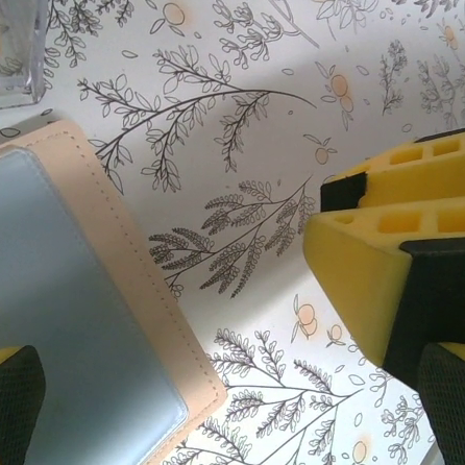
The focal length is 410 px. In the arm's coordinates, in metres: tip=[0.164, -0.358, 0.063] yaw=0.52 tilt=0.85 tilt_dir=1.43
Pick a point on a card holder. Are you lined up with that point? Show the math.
Card holder: at (16, 248)
Spot straight below the gripper: (152, 345)
Gap right in the image ≈ -0.041 m
Gap up in the image ≈ 0.028 m
Image right, in the arm's axes = (cos(yaw), sin(yaw)) = (cos(0.52), sin(0.52)) = (0.868, 0.497)
Image up, in the arm's axes = (-sin(yaw), cos(yaw)) = (-0.497, 0.868)
Move = gap right × image right + gap up × image up = -0.041 × (0.868, 0.497) + 0.028 × (-0.497, 0.868) = (-0.050, 0.004) m
Goal = tip + move = (0.164, -0.358) + (-0.050, 0.004) = (0.114, -0.354) m
Distance to move = √((-0.050)² + 0.004²) = 0.050 m
Lined up (within 0.02 m)? 0.050 ≥ 0.02, so no
